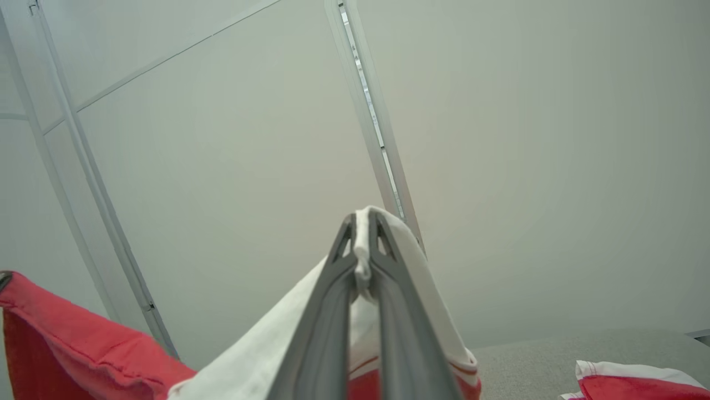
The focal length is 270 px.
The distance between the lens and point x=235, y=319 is 37.4 inches.
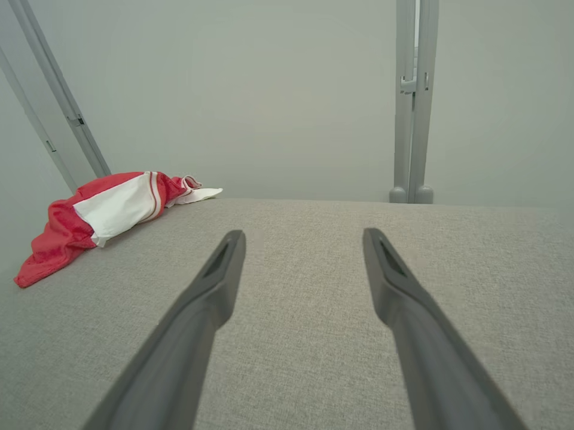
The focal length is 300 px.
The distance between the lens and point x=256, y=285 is 12.9 inches.
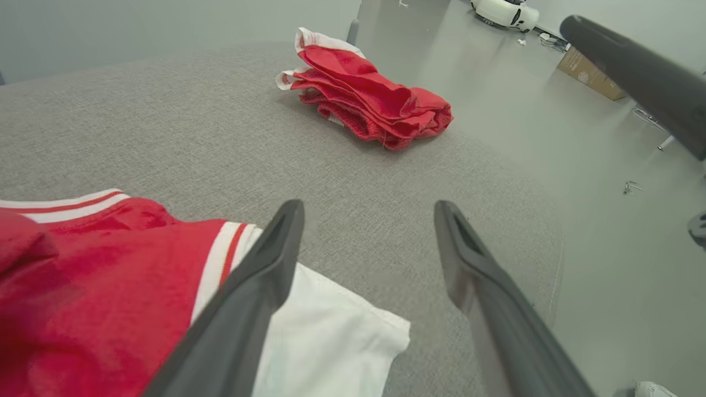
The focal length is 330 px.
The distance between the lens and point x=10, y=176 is 7.7 inches.
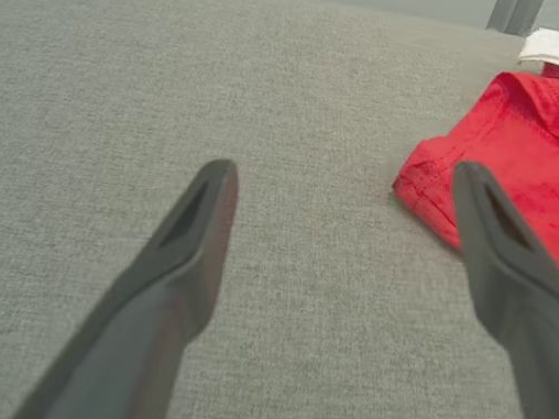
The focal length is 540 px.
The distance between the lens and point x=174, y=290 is 3.2 inches.
